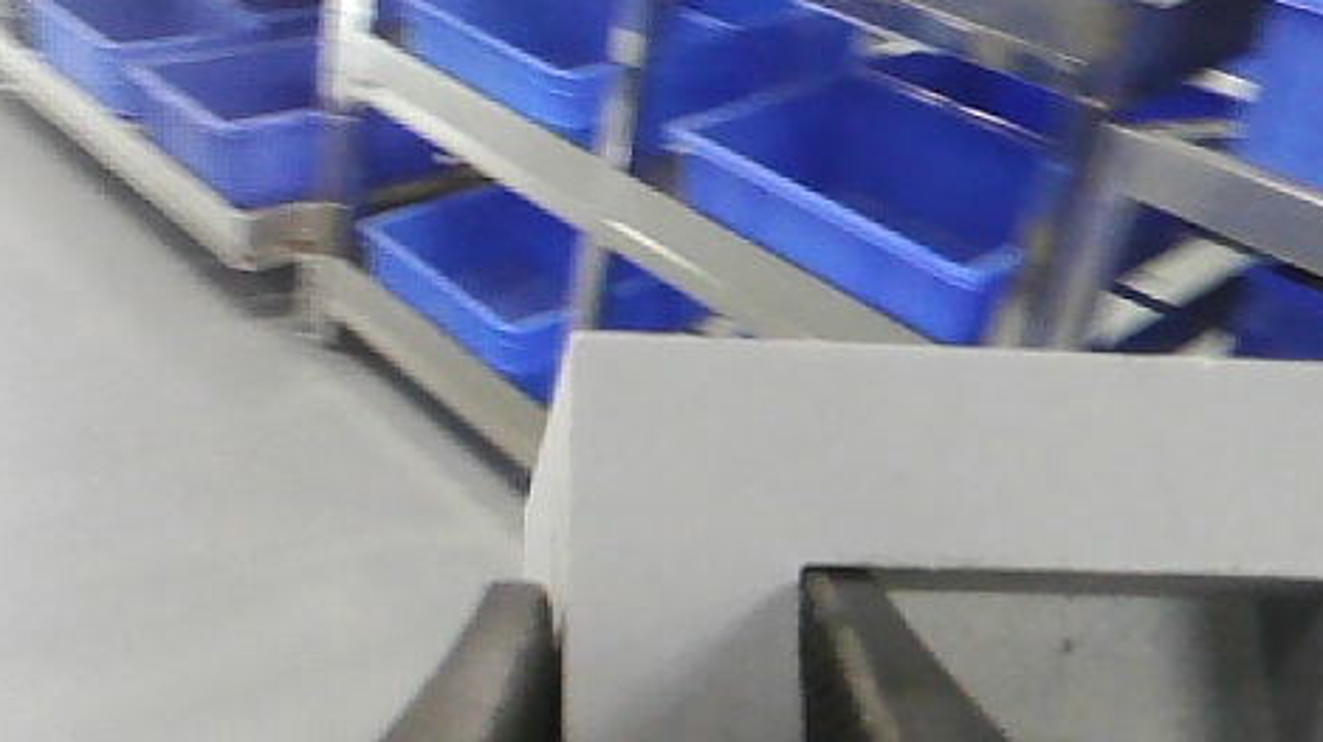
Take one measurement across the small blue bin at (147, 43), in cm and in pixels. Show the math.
Actual span ≈ 46.3 cm
Edges: (39, 53), (261, 34)
Span in the image = √((261 - 39)² + (53 - 34)²) = 223 px
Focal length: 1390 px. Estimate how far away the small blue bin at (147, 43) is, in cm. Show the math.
Distance = focal length · actual span / span in the image = 1390 · 46.3 / 223 = 288.6 cm
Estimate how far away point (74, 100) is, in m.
2.805
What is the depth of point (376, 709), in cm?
169.0
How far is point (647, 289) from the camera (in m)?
2.027
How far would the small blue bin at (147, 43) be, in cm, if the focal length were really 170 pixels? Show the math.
Distance = focal length · actual span / span in the image = 170 · 46.3 / 223 = 35.3 cm
